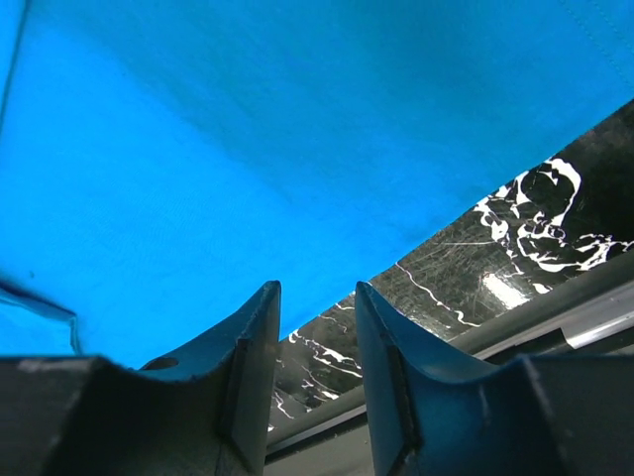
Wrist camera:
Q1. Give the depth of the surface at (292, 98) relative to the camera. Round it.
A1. 0.18 meters.

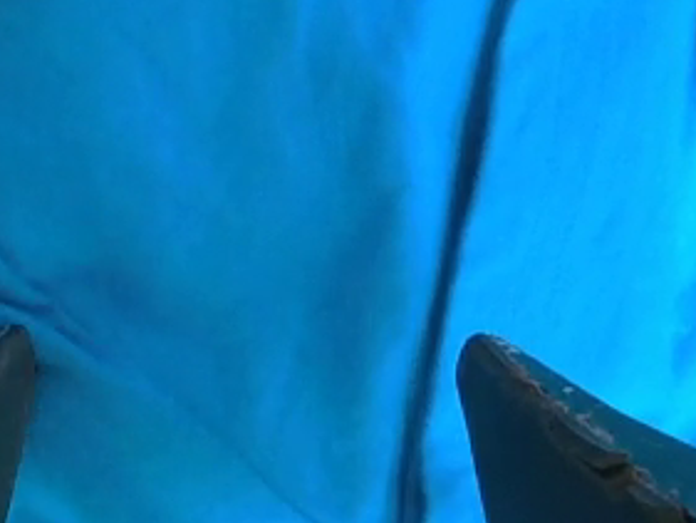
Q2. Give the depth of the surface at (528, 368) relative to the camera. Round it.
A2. 0.13 meters.

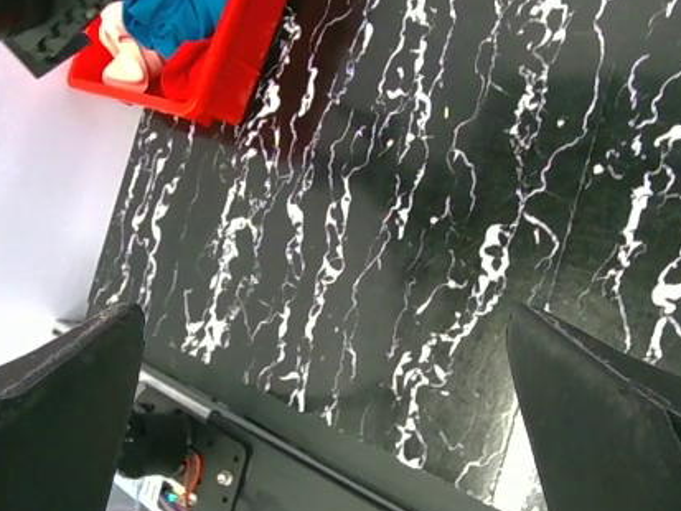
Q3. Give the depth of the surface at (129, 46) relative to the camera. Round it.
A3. 0.75 meters.

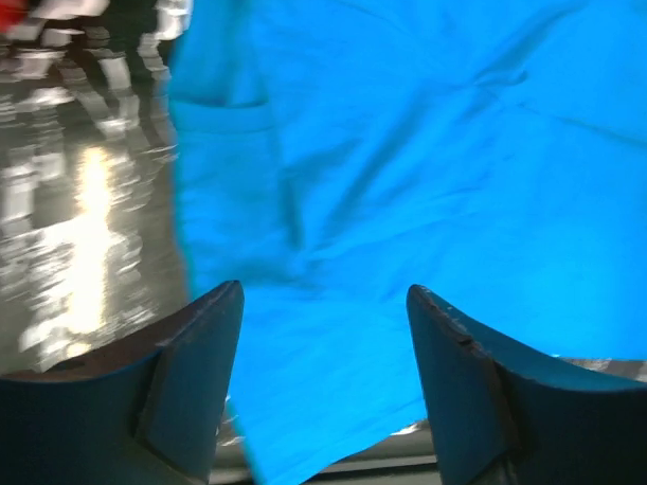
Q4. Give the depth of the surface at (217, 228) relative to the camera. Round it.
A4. 0.27 meters.

